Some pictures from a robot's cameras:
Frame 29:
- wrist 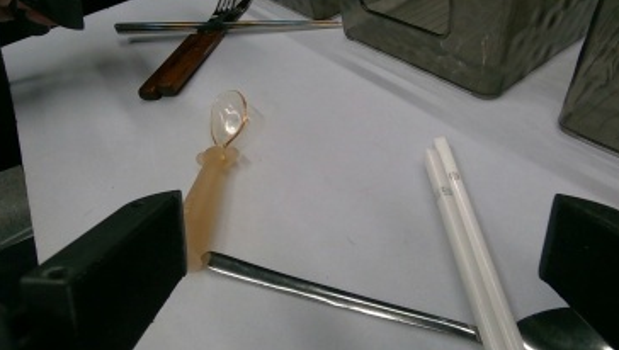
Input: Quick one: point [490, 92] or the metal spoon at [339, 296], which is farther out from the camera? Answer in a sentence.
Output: Seen from the camera, of the metal spoon at [339, 296] and point [490, 92] the further one is point [490, 92].
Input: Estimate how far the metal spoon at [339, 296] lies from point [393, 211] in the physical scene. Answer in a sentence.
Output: Measured point to point, point [393, 211] and the metal spoon at [339, 296] are 5.0 cm apart.
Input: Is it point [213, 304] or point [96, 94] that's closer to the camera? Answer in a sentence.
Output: Of point [96, 94] and point [213, 304], the one nearer the lens is point [213, 304].
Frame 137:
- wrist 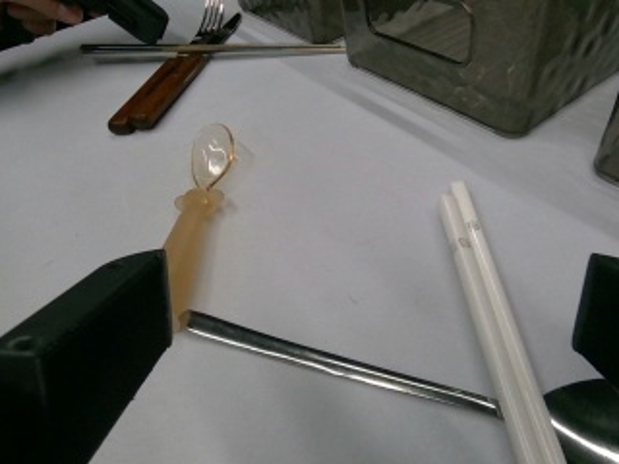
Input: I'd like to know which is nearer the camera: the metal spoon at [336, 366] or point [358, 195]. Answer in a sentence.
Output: Out of the metal spoon at [336, 366] and point [358, 195], closest to the camera is the metal spoon at [336, 366].
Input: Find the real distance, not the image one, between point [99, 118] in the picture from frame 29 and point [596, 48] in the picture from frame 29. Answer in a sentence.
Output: A string stretched from point [99, 118] in the picture from frame 29 to point [596, 48] in the picture from frame 29 would measure 33.3 cm.
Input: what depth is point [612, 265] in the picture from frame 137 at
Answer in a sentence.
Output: From where the picture was taken, point [612, 265] in the picture from frame 137 is about 7.9 cm away.
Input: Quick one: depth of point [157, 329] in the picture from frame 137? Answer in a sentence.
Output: The distance from the camera to point [157, 329] in the picture from frame 137 is 8.6 cm.
